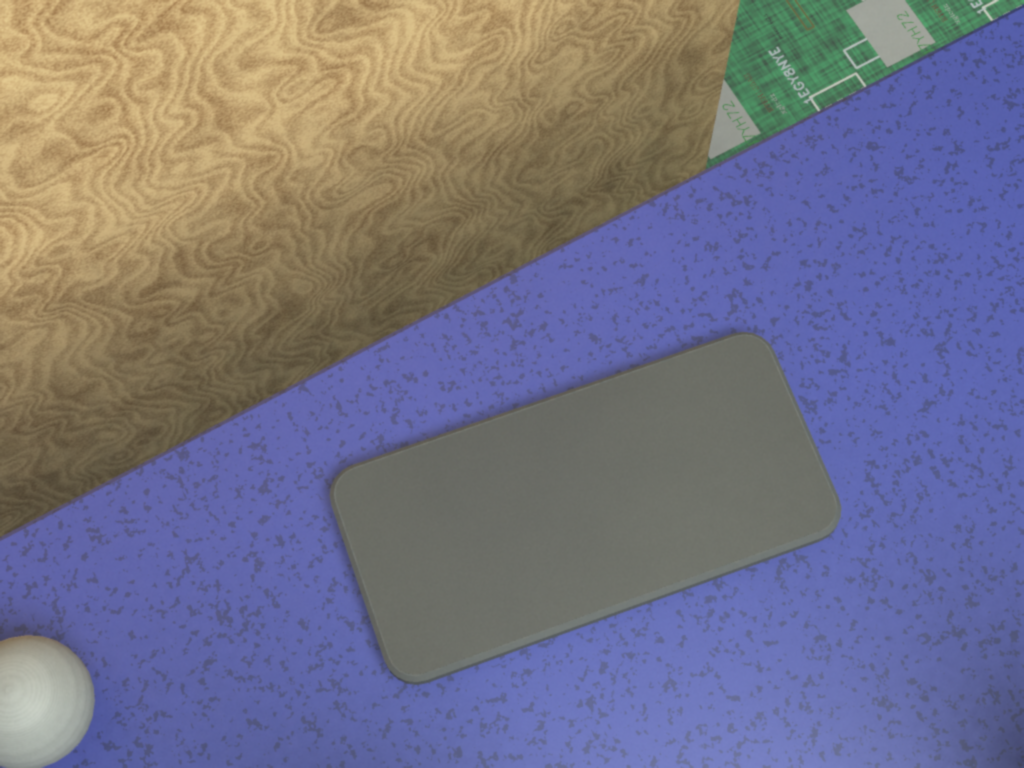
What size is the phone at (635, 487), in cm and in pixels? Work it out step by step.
Real span ≈ 15.2 cm
Edges: (359, 584), (807, 427)
Span in the image = √((807 - 359)² + (584 - 427)²) = 475 px
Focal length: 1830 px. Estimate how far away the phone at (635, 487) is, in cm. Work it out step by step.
Depth = focal length × real span / span in the image = 1830 × 15.2 / 475 = 58.6 cm
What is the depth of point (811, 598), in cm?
57.8
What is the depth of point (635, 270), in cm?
61.7
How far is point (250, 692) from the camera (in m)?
0.57
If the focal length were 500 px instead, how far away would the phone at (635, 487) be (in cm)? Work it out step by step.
Depth = focal length × real span / span in the image = 500 × 15.2 / 475 = 16.0 cm
